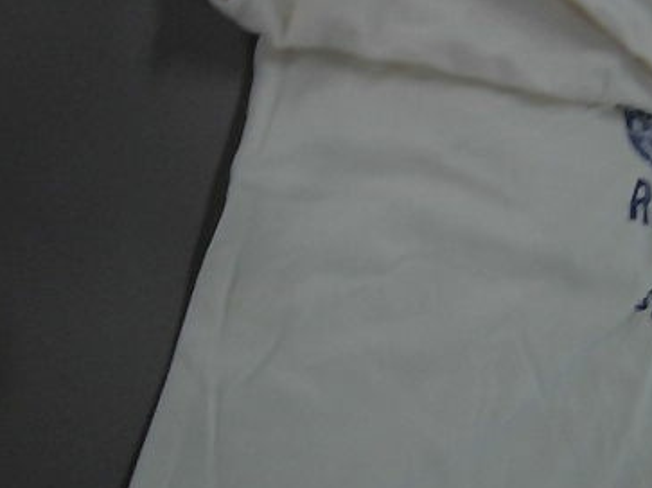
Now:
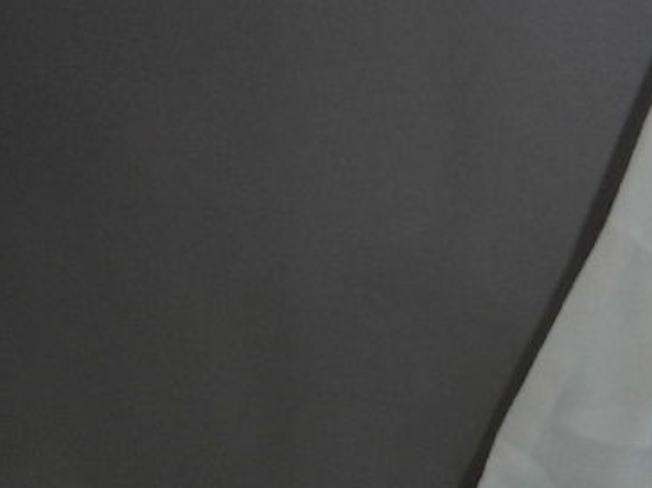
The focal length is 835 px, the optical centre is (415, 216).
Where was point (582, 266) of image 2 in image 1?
out of view
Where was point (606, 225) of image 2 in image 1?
out of view
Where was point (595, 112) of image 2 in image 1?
out of view
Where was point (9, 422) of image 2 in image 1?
out of view
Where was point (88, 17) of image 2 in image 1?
out of view
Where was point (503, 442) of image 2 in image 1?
out of view
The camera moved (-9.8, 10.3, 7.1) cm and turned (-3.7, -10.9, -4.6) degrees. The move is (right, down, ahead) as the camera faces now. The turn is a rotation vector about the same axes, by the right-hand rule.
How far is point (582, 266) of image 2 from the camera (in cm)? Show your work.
In image 1: out of view, so can't triangulate
Depth ≈ 17.3 cm
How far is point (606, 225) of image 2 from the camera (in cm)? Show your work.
In image 1: out of view, so can't triangulate
Depth ≈ 17.3 cm
